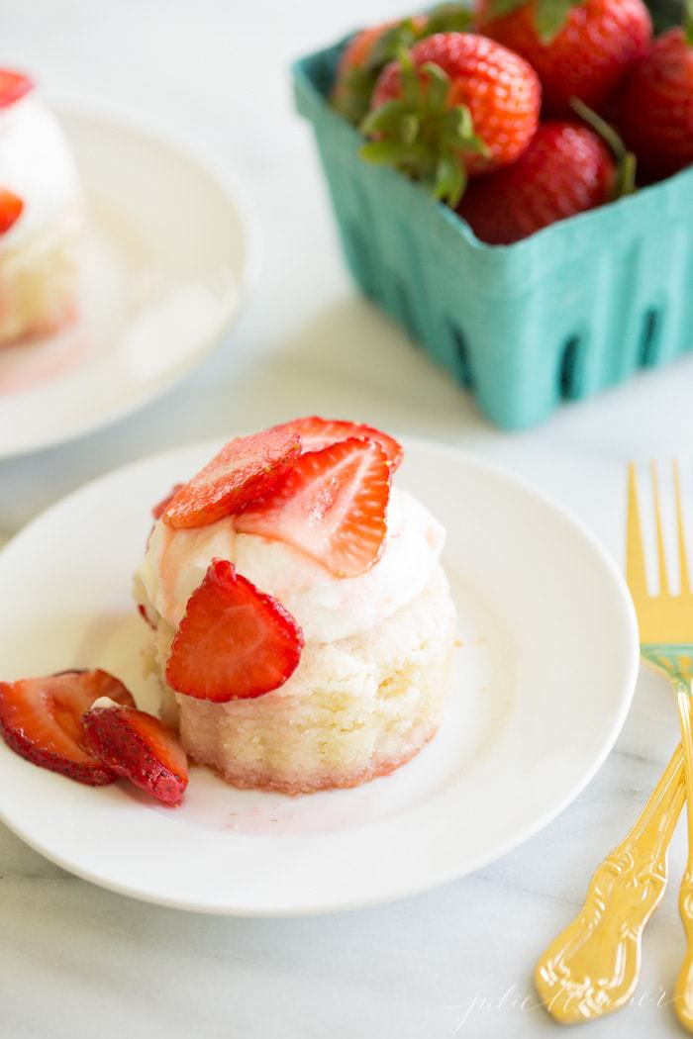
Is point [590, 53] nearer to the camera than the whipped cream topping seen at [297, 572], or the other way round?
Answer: whipped cream topping seen at [297, 572]
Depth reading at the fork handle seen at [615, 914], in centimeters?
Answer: 39.1
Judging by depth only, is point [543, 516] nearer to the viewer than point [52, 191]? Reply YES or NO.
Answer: YES.
